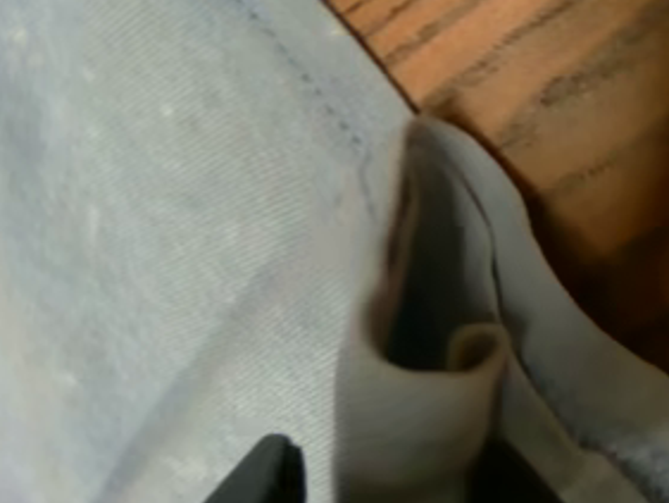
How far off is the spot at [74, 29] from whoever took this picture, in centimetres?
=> 12.5 centimetres
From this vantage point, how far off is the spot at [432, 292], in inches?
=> 4.3 inches
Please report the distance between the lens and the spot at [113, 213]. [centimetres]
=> 13.4 centimetres
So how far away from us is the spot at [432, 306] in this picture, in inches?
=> 4.4 inches
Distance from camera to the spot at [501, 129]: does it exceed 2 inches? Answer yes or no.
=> Yes
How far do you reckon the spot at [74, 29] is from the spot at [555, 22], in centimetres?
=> 7.6 centimetres
